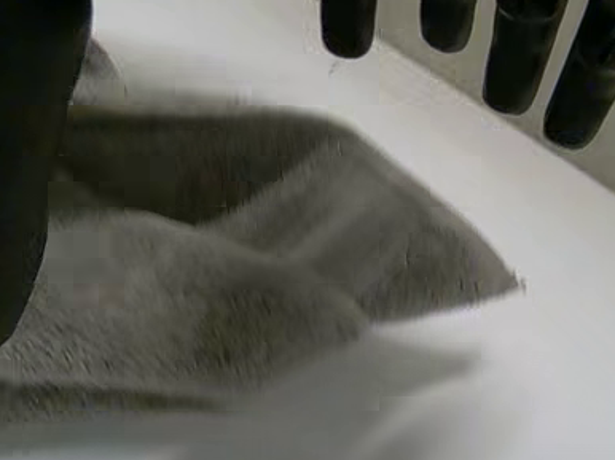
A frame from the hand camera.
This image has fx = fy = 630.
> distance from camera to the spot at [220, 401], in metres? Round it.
Roughly 0.24 meters
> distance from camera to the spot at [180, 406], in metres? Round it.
Roughly 0.23 meters
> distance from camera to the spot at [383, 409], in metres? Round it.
Roughly 0.27 meters
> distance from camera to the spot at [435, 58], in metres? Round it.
Roughly 0.76 meters
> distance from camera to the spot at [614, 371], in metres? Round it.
Roughly 0.36 meters
